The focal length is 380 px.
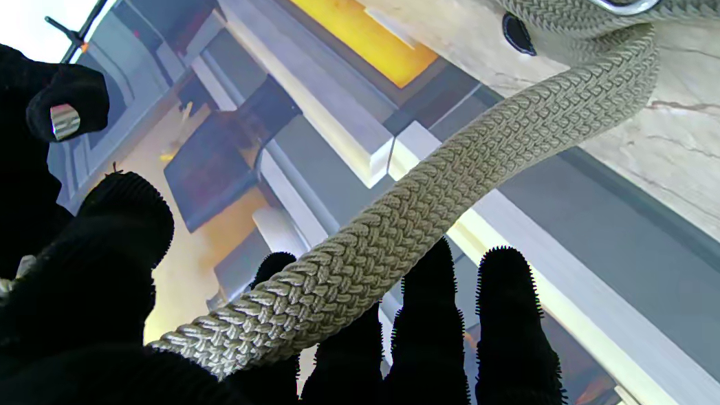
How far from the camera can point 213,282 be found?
0.506 meters

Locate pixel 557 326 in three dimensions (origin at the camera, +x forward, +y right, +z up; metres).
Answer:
(0.338, 0.172, -0.108)

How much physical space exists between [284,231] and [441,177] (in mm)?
395

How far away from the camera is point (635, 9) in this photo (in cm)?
13.3

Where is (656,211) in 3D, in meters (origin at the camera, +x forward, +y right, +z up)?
(0.343, 0.260, -0.008)

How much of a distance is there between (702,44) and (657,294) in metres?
0.230

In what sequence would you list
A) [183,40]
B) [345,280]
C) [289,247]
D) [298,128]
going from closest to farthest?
[345,280]
[289,247]
[298,128]
[183,40]

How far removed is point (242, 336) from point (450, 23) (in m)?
0.375

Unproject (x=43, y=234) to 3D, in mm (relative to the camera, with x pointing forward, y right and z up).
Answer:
(145, -129, -13)

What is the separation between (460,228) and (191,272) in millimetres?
376

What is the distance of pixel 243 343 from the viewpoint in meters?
0.092

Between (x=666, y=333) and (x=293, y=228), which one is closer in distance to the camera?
(x=666, y=333)

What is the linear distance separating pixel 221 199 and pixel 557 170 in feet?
1.441

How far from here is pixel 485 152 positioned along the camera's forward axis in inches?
4.90

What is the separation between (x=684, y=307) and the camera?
313 millimetres

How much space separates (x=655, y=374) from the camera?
11.93 inches

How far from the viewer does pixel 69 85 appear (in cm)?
13.9

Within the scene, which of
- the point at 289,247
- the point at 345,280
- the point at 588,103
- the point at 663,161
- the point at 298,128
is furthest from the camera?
the point at 298,128

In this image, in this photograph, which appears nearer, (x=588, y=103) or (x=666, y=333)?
(x=588, y=103)

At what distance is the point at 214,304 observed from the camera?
1.607 feet

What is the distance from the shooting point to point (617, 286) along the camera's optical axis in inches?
13.14

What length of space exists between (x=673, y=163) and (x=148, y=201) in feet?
1.082

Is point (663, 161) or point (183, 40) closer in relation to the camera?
point (663, 161)
